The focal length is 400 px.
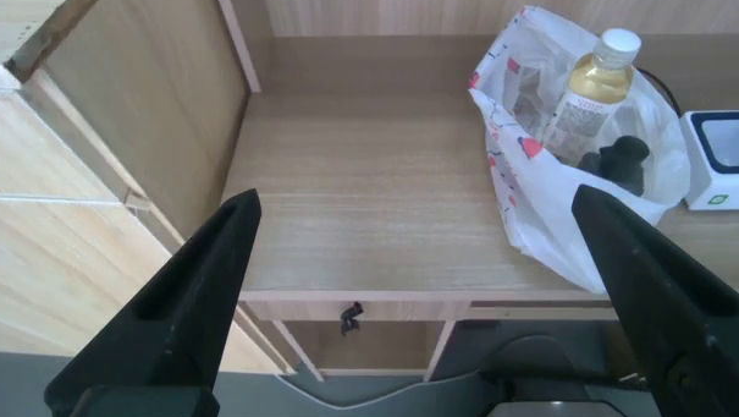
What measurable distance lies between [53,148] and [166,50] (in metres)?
0.161

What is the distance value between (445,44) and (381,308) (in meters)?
0.454

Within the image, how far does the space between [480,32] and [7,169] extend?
2.166ft

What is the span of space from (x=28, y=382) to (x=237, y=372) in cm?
58.4

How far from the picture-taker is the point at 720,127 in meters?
0.481

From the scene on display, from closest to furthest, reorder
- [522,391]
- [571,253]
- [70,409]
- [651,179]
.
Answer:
[70,409] < [571,253] < [651,179] < [522,391]

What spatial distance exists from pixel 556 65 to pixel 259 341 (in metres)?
0.697

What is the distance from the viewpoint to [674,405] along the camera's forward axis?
83 mm

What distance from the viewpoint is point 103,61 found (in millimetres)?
338

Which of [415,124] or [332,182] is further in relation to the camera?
[415,124]

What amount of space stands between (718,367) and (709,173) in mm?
510

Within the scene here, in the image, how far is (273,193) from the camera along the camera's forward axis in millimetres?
517

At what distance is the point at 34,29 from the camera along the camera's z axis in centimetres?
28.0

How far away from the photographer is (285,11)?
66.7 centimetres

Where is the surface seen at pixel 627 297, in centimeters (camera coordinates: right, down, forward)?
(6.6, 2.3, 10.0)

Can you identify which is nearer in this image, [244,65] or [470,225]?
[470,225]

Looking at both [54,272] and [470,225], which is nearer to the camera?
[470,225]

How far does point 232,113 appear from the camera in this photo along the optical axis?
58.5 cm

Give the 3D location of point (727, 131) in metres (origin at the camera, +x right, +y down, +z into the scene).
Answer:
(0.432, -0.093, 0.478)

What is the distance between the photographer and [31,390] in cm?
109.7

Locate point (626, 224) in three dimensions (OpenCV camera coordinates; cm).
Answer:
(6.9, 0.4, 10.6)

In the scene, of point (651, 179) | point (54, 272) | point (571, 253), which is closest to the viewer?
point (571, 253)

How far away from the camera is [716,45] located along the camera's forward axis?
0.674m
